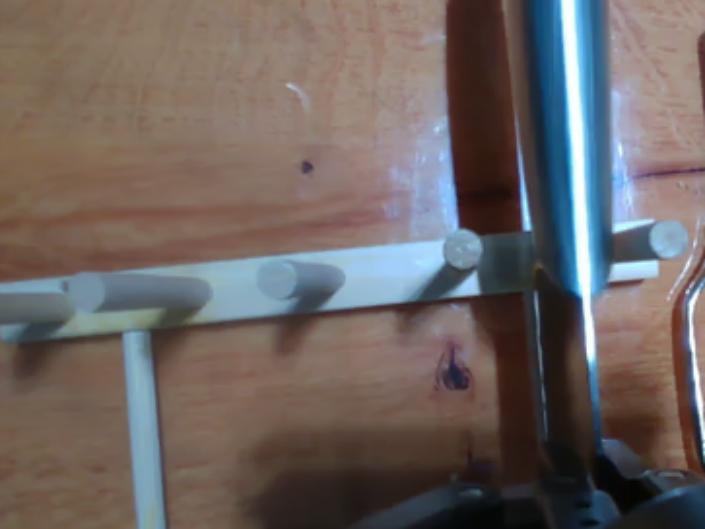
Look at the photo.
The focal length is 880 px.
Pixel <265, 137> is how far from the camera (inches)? about 12.0 in
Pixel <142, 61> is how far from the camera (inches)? about 12.2 in
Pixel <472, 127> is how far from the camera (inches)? about 11.8 in
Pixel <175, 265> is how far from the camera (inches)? about 12.0 in
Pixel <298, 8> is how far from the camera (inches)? about 12.1 in
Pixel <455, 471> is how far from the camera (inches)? about 11.6 in
